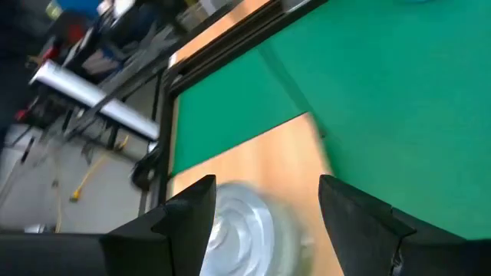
Q: Work out how the tool tip must move in its own frame to touch the tin lid at pixel x=238, y=225. Answer in meters. Just the number. Positive means right and up and forward.
A: -0.016, -0.057, 0.042
